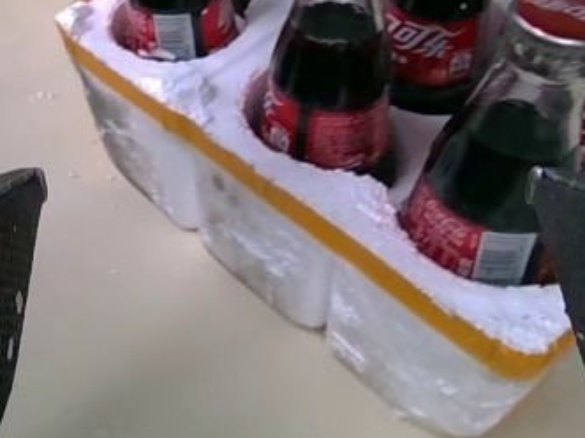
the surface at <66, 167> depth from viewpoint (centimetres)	38.4
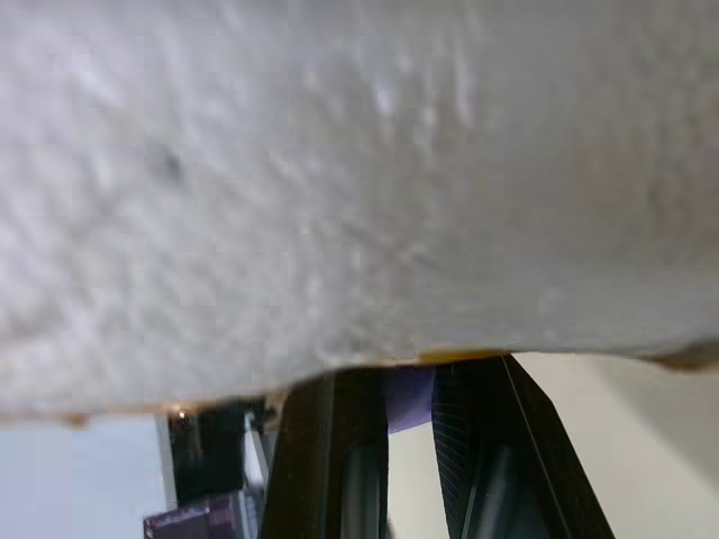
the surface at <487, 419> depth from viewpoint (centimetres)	6.3
